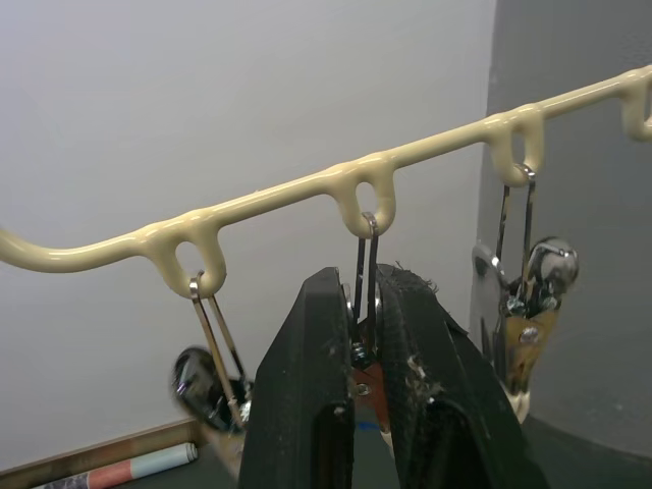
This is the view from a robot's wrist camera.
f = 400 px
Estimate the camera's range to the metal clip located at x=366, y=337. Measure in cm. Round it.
Roughly 9 centimetres.
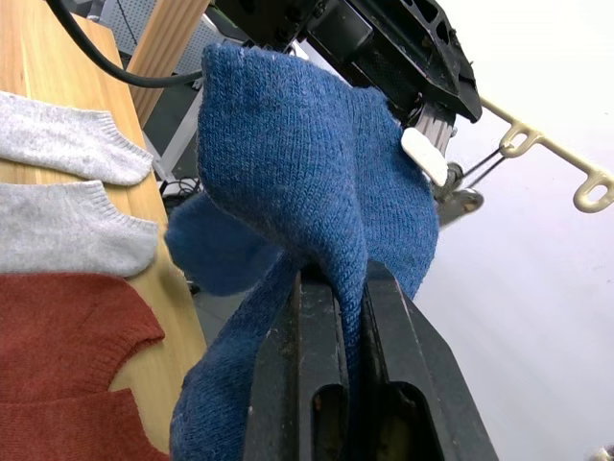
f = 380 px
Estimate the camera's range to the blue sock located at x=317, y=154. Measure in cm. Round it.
Roughly 9 centimetres.
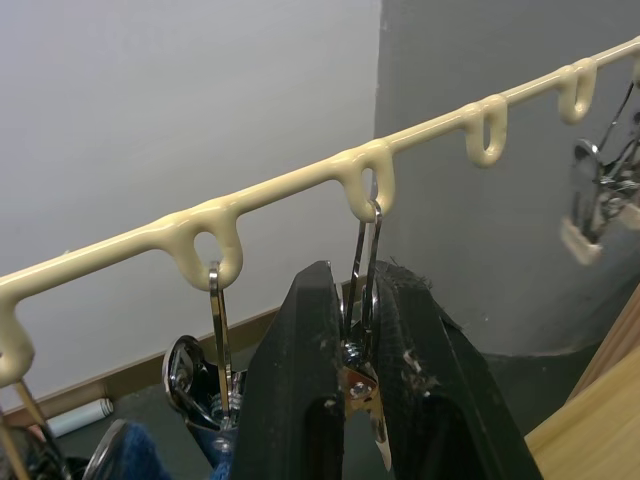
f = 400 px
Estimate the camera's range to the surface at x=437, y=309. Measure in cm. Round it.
Roughly 8 centimetres.
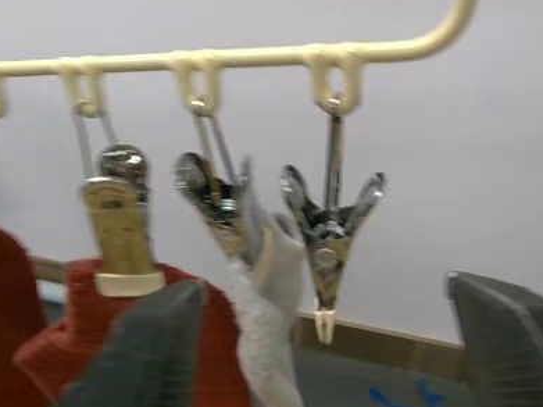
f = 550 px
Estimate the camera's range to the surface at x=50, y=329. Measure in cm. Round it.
Roughly 23 centimetres.
